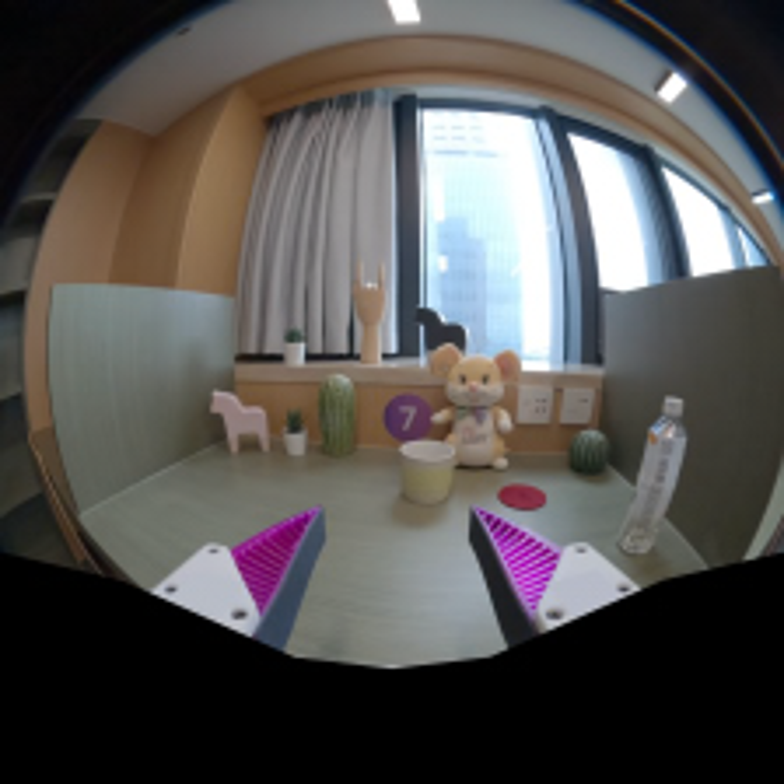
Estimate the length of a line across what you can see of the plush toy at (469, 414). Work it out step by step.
True size ≈ 21.5 cm
Edges: (464, 464), (476, 359)
Apparent size = √((476 - 464)² + (464 - 359)²) = 106 px
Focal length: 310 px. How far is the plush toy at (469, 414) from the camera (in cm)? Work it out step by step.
Distance = focal length × true size / apparent size = 310 × 21.5 / 106 = 62.9 cm
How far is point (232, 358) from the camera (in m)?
0.788
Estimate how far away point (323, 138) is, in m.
0.930
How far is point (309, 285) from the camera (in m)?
1.001
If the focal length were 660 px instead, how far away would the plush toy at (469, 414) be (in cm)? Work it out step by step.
Distance = focal length × true size / apparent size = 660 × 21.5 / 106 = 133.9 cm
